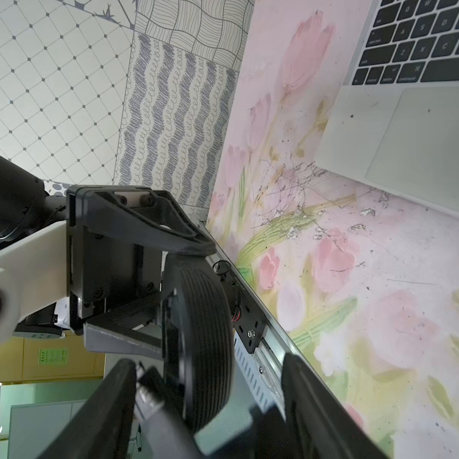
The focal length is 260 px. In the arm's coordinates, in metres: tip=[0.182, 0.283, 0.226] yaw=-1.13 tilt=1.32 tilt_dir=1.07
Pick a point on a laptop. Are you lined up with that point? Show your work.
Laptop: at (454, 120)
Spot straight below the gripper: (207, 370)
Gap right in the image ≈ 0.034 m
Gap up in the image ≈ 0.165 m
Image right, in the arm's axes = (cos(yaw), sin(yaw)) = (cos(-1.13), sin(-1.13)) = (0.427, -0.904)
Image up, in the arm's axes = (-sin(yaw), cos(yaw)) = (0.904, 0.427)
Move = gap right · image right + gap up · image up = 0.034 · (0.427, -0.904) + 0.165 · (0.904, 0.427) = (0.164, 0.040) m
Target = tip + move = (0.182, 0.283) + (0.164, 0.040) = (0.346, 0.323) m
Distance to move = √(0.164² + 0.040²) = 0.169 m
Lined up (within 0.02 m)? 0.169 ≥ 0.02, so no
